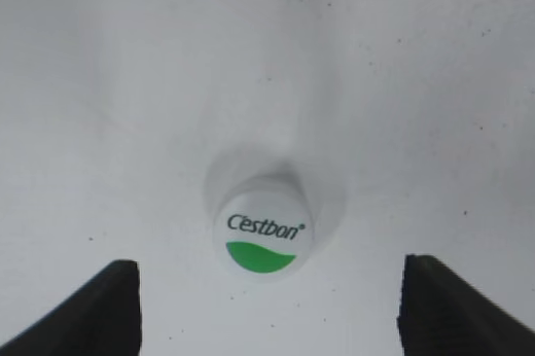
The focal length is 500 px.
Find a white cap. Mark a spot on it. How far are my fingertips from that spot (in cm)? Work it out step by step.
Where the fingertips would meet: pixel (274, 297), depth ≈ 12.1 cm
White cap: pixel (263, 224), depth ≈ 14.8 cm
Ahead = object depth - fingertip depth = 14.8 - 12.1 = 2.7 cm
Right of the fingertips ≈ -0.3 cm
Down from the fingertips ≈ -1.6 cm
Straight-line distance = √(ahead² + right² + down²) = √(2.7² + (-0.3)² + (-1.6)²) = 3.2 cm
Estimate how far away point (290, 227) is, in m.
0.15
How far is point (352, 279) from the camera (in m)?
0.17
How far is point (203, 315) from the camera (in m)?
0.17
